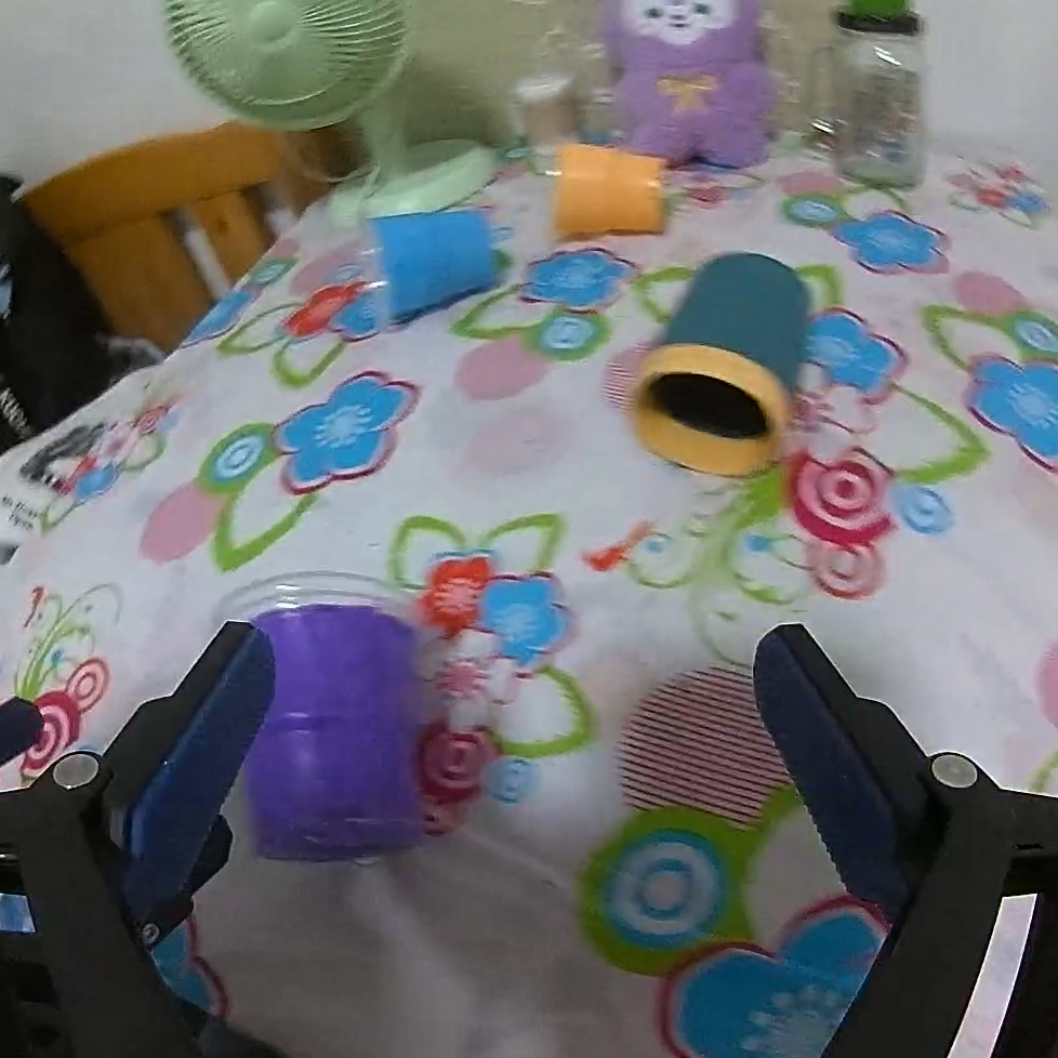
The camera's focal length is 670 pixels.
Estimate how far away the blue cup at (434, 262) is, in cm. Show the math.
Actual size ~ 6.0 cm
Endpoints: (428, 213), (441, 306)
Apparent size = sqrt((441 - 428)**2 + (306 - 213)**2) = 94 px
Depth = focal length * actual size / apparent size = 670 * 6.0 / 94 = 42.8 cm
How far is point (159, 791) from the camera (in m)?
0.068
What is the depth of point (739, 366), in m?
0.243
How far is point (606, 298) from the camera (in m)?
0.396
